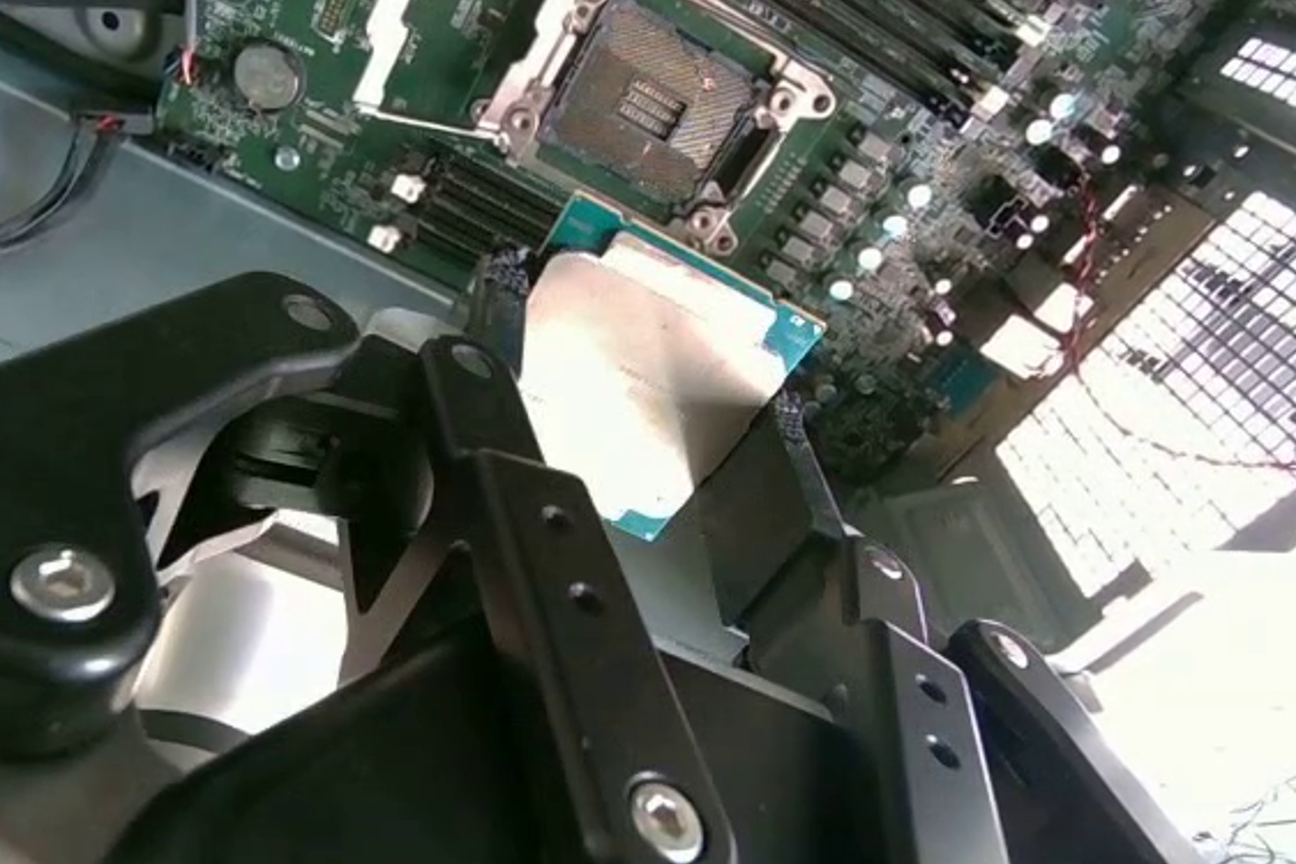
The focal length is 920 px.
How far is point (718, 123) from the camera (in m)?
0.30
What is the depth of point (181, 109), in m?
0.30
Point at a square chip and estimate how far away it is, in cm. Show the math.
Pixel: (649, 109)
Edges: (574, 65), (726, 142)
Size in the image = √((726 − 574)² + (142 − 65)²) = 170 px
True size ≈ 5.6 cm
Depth = focal length × true size / size in the image = 920 × 5.6 / 170 = 30.3 cm
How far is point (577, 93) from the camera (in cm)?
29.1
